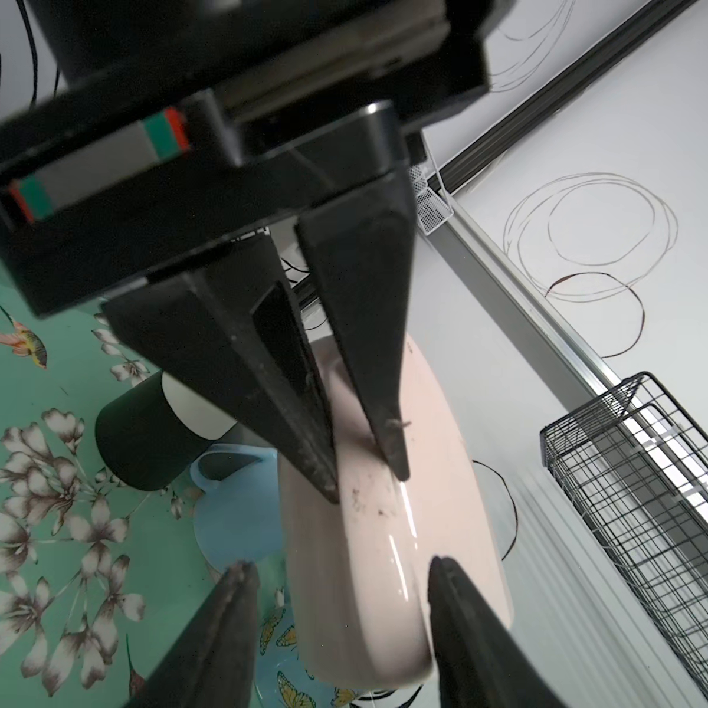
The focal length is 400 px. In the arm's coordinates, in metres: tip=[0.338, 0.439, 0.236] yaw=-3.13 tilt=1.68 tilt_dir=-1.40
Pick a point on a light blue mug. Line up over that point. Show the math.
Light blue mug: pixel (236, 507)
Where the gripper would land: (339, 578)
Gap right in the image ≈ 0.067 m (as if seen from straight overhead; perspective puts the point's pixel left of the landing spot)
Gap up in the image ≈ 0.237 m
Image right, in the arm's axes = (cos(yaw), sin(yaw)) = (cos(-3.13), sin(-3.13)) = (-1.000, -0.012)
Image up, in the arm's axes = (-sin(yaw), cos(yaw)) = (0.012, -1.000)
Move = gap right × image right + gap up × image up = 0.067 × (-1.000, -0.012) + 0.237 × (0.012, -1.000) = (-0.064, -0.238) m
Target = tip + move = (0.338, 0.439) + (-0.064, -0.238) = (0.274, 0.201) m
Length of the move = √((-0.064)² + (-0.238)²) = 0.246 m
Lined up before moving (within 0.02 m)? 0.246 ≥ 0.02, so no
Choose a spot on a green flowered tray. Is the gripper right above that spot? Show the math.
Green flowered tray: pixel (91, 581)
Where the gripper would land: (339, 578)
Gap right in the image ≈ 0.012 m (as if seen from straight overhead; perspective puts the point's pixel left of the landing spot)
Gap up in the image ≈ 0.141 m
Image right, in the arm's axes = (cos(yaw), sin(yaw)) = (cos(-3.13), sin(-3.13)) = (-1.000, -0.012)
Image up, in the arm's axes = (-sin(yaw), cos(yaw)) = (0.012, -1.000)
Move = gap right × image right + gap up × image up = 0.012 × (-1.000, -0.012) + 0.141 × (0.012, -1.000) = (-0.010, -0.141) m
Target = tip + move = (0.338, 0.439) + (-0.010, -0.141) = (0.328, 0.298) m
Length of the move = √((-0.010)² + (-0.141)²) = 0.141 m
Lined up (within 0.02 m)? 0.141 ≥ 0.02, so no
